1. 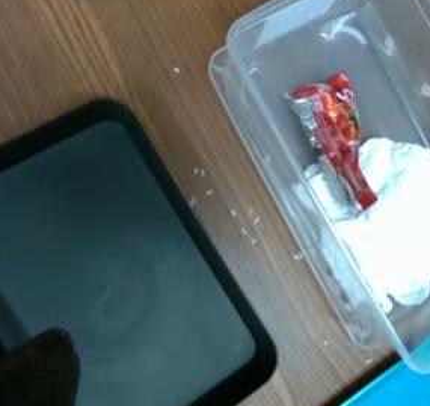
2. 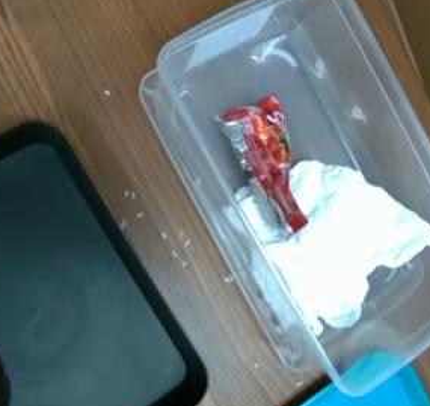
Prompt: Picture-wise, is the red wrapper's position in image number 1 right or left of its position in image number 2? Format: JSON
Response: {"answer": "right"}

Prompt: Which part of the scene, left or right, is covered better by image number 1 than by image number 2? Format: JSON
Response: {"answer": "left"}

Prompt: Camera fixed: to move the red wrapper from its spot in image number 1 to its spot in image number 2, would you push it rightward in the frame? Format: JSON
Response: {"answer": "no"}

